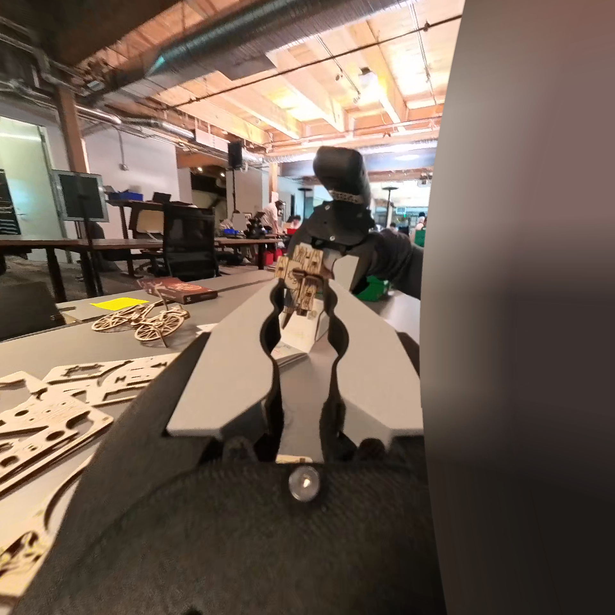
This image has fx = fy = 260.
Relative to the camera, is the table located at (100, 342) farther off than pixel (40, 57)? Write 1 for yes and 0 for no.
0
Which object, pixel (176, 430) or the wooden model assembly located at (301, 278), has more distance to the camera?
The wooden model assembly located at (301, 278) is farther.
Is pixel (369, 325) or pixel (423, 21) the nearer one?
Pretty sure it's pixel (369, 325).
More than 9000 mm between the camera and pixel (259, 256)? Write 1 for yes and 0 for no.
0
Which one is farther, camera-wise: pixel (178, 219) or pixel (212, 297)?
It would be pixel (178, 219).
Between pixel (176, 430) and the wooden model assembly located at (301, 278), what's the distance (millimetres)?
roughly 94 mm
